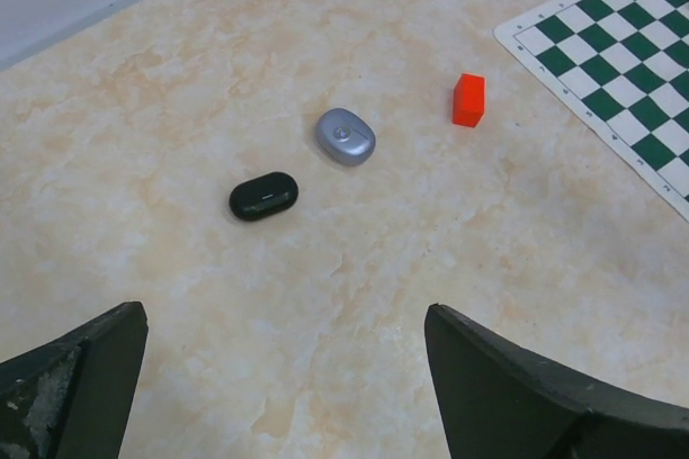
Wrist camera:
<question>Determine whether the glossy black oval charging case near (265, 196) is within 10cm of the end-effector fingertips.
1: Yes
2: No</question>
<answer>2</answer>
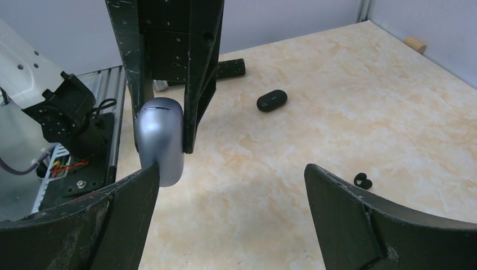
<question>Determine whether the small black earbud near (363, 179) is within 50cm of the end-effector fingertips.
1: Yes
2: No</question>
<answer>1</answer>
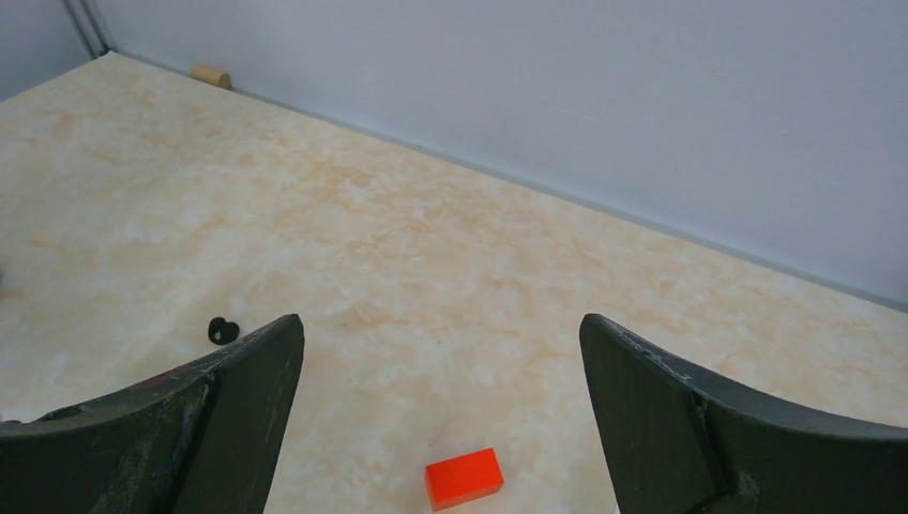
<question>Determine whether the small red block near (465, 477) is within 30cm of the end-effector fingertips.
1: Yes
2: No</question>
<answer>1</answer>
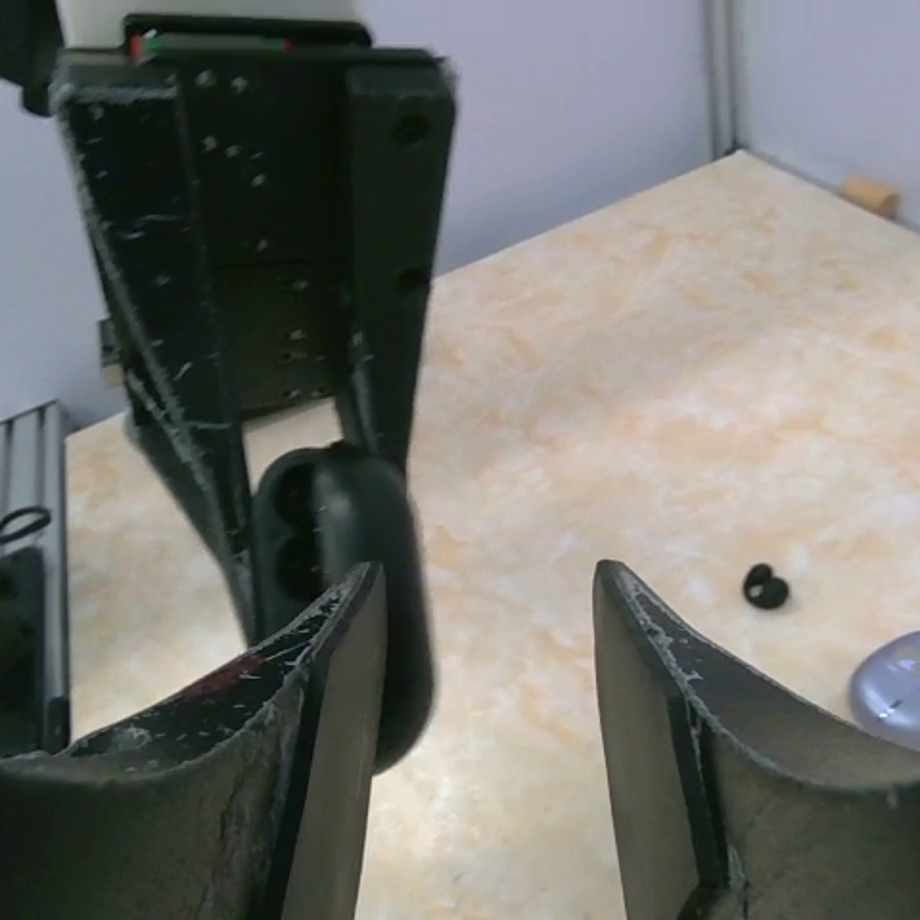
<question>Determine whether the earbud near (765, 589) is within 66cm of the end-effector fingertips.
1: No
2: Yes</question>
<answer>2</answer>
